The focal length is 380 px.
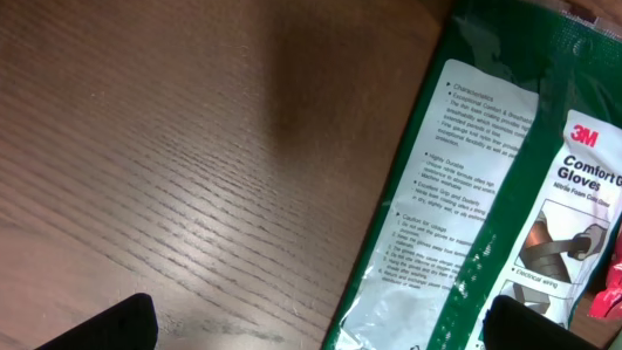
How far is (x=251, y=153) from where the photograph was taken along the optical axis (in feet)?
0.647

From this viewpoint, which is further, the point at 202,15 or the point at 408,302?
the point at 408,302

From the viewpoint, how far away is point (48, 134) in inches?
7.56

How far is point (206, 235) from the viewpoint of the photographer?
20.5cm

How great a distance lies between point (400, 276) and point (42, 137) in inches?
7.74

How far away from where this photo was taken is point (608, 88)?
191 mm

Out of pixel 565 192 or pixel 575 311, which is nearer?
pixel 565 192

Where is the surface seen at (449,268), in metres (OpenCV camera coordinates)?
(0.074, 0.050, 0.201)

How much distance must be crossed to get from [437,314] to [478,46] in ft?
0.465

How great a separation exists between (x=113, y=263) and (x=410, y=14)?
0.663 ft

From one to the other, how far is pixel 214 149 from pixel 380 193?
8.9 cm

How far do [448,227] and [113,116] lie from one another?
17.9cm

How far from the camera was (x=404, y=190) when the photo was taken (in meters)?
0.193

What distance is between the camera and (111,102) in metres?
0.190

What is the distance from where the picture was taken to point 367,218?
0.206m

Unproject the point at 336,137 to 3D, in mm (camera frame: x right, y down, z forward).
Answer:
(13, -19, 197)

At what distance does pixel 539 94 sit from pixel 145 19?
195 mm

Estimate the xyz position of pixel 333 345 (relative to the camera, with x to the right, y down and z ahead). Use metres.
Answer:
(0.012, 0.095, 0.210)

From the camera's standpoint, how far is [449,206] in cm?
19.4

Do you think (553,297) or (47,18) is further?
(553,297)

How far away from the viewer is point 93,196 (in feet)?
0.652
